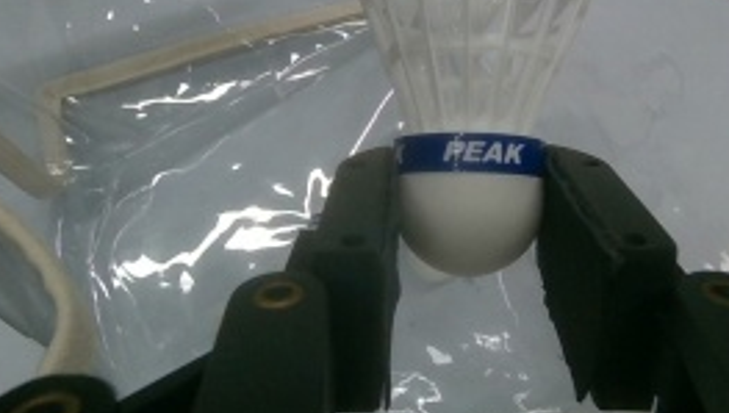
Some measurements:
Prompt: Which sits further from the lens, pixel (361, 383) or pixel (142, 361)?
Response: Pixel (142, 361)

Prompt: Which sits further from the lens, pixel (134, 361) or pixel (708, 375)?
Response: Pixel (134, 361)

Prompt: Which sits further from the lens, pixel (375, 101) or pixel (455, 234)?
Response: Pixel (375, 101)

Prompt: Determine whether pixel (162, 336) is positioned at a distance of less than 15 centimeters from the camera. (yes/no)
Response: No

